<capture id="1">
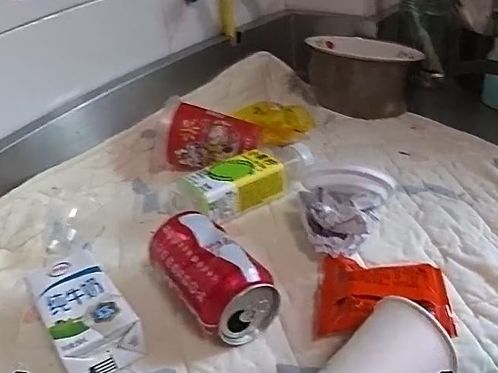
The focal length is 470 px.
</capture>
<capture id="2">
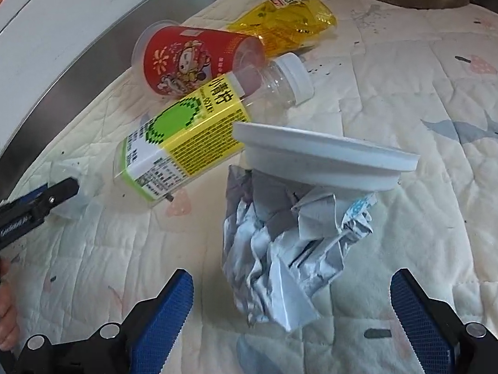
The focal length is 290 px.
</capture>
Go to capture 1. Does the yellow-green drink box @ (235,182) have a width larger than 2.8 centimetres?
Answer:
Yes.
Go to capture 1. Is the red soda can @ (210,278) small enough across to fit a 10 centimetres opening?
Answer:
Yes.
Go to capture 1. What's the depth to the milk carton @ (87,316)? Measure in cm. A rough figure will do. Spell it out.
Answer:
Thirty-four centimetres.
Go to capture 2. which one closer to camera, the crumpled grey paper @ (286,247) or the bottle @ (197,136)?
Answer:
The crumpled grey paper.
